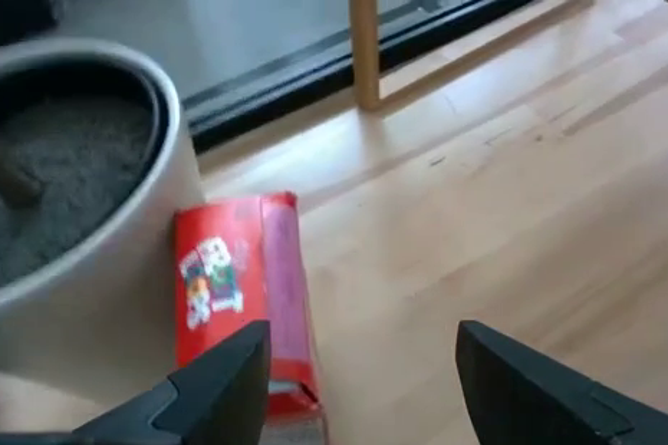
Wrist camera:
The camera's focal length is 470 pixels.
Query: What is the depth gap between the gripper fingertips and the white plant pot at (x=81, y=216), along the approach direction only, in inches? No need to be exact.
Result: 2 in.
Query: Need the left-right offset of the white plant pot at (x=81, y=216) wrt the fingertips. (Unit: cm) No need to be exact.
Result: Left by 9 cm.
